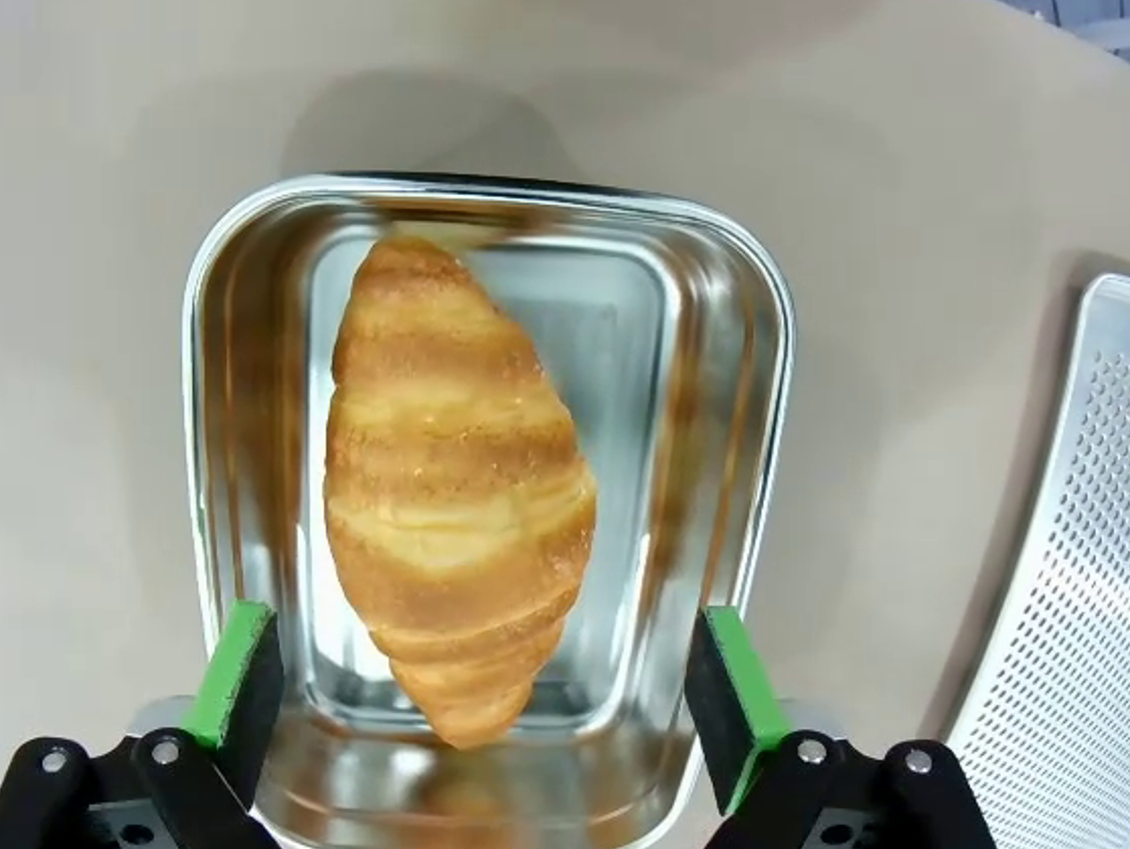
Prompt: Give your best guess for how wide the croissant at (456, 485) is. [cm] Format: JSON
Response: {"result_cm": 6.6}

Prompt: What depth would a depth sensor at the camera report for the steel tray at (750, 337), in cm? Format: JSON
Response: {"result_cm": 15.4}

